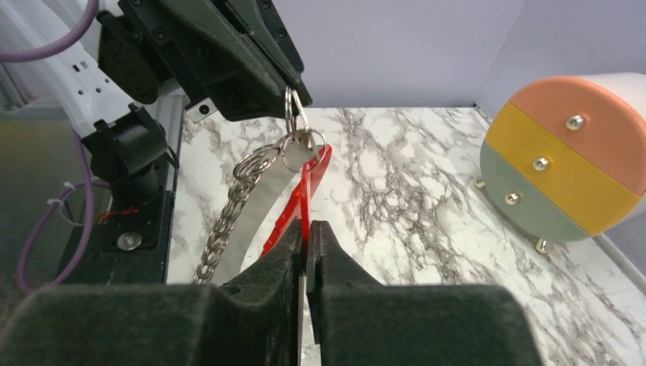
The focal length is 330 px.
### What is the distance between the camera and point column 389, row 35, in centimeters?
71.6

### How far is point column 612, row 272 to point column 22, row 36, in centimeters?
85.8

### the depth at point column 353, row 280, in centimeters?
8.0

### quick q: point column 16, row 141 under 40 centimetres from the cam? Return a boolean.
False

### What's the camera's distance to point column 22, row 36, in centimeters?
33.5

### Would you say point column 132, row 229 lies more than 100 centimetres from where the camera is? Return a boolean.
False

